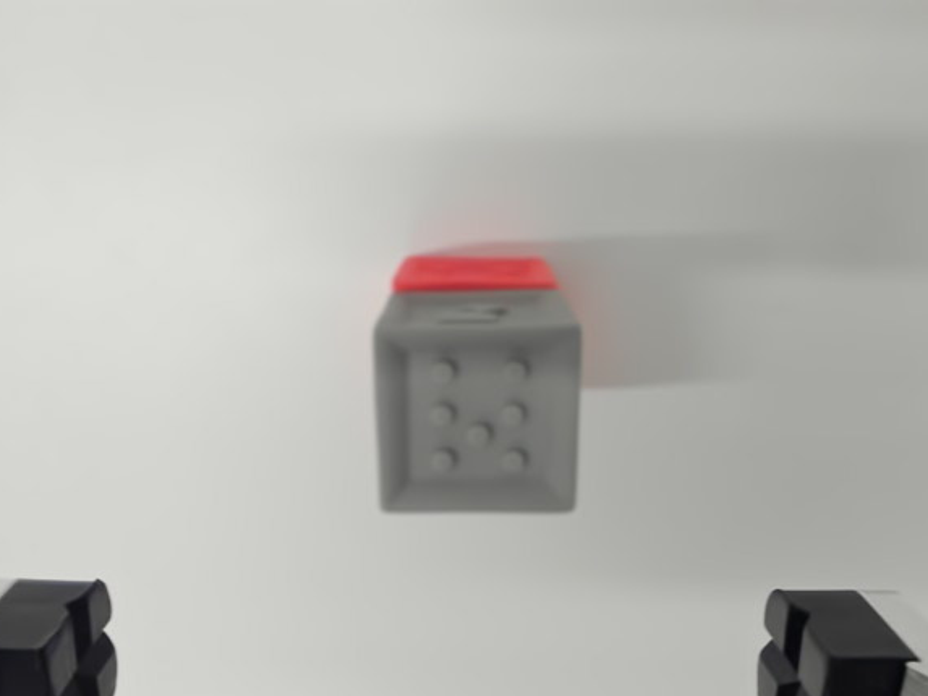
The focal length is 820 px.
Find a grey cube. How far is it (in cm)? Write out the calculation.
Position in the image: (476, 368)
Opposite edges: (376, 400), (577, 400)
Apparent span = 577 - 376 = 201 px
Actual span: about 5.4 cm
Distance from the camera = focal length * actual span / apparent span = 820 * 5.4 / 201 = 22.0 cm
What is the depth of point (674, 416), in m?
0.328
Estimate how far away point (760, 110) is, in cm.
29.7
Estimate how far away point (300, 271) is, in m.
0.315
